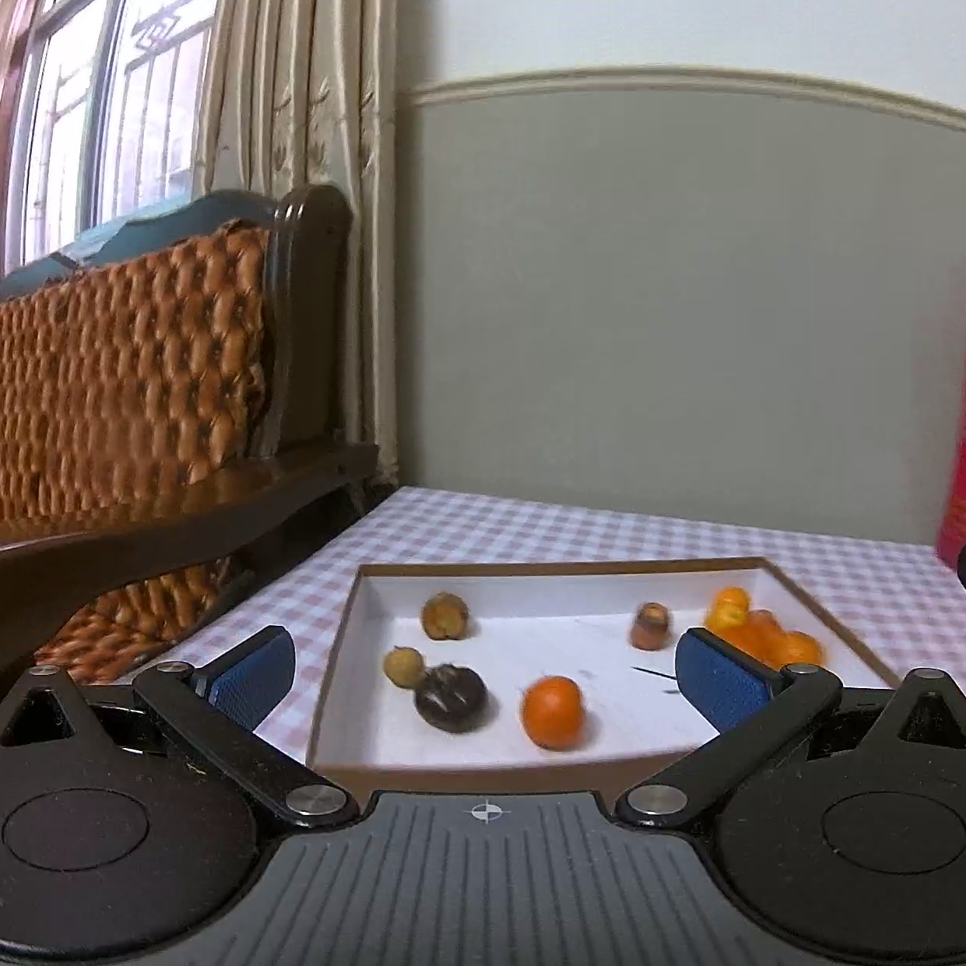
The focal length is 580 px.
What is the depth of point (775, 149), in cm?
54.8
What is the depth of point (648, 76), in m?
0.570
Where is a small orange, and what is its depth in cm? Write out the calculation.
Position in the image: (554, 714)
Opposite edges: (520, 713), (584, 713)
Span in the image = 584 - 520 = 64 px
Actual span ≈ 3.5 cm
Distance from the camera = focal length * actual span / span in the image = 580 * 3.5 / 64 = 31.7 cm
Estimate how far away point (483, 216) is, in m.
0.691
